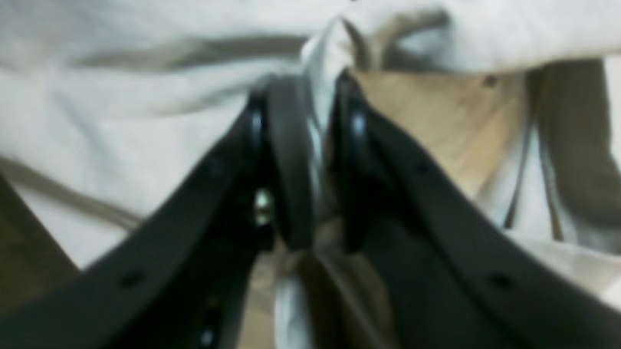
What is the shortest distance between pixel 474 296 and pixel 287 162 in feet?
0.17

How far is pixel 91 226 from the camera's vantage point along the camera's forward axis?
18.9 centimetres

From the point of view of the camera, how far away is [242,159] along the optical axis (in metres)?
0.09

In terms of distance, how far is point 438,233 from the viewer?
67 mm

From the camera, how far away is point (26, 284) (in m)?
0.97

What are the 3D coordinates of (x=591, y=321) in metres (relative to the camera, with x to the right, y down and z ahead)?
(0.034, 0.018, 0.051)

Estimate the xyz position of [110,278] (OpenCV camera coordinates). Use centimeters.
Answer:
(-2.7, 1.4, 6.0)

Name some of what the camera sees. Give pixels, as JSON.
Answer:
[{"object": "t-shirt", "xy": [136, 35]}]

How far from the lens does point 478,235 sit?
0.217 feet

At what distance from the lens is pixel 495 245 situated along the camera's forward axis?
0.07m

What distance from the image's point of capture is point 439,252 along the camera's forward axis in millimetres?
65

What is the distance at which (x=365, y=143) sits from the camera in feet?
0.30

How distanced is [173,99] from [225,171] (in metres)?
0.10

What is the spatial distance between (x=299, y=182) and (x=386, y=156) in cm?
2.1

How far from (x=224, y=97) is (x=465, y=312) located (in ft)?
0.45
